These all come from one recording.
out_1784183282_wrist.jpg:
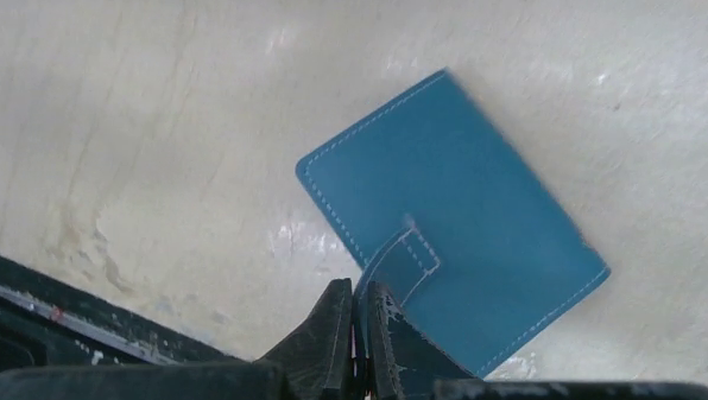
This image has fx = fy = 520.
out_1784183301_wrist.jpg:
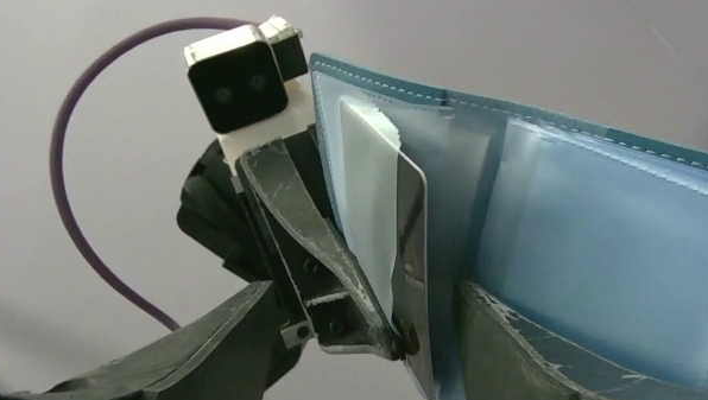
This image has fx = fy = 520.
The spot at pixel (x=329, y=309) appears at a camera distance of 22.9 cm.
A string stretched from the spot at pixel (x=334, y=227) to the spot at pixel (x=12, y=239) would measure 64.1 cm.
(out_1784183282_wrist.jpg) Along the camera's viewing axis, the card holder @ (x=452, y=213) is 19.4 cm out.
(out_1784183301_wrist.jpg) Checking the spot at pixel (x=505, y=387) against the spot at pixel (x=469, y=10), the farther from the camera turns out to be the spot at pixel (x=469, y=10).
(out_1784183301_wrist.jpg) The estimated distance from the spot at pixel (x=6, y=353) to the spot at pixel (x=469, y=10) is 79.7 cm.
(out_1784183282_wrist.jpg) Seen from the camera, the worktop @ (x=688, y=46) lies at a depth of 18.6 cm.
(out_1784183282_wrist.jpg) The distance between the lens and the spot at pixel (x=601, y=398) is 3.2 cm.
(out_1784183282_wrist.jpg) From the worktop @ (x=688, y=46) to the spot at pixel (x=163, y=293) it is 27.5 cm.
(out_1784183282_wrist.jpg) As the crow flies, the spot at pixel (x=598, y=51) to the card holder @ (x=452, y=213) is 8.5 cm.
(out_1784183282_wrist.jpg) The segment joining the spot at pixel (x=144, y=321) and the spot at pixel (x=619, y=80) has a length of 27.2 cm.
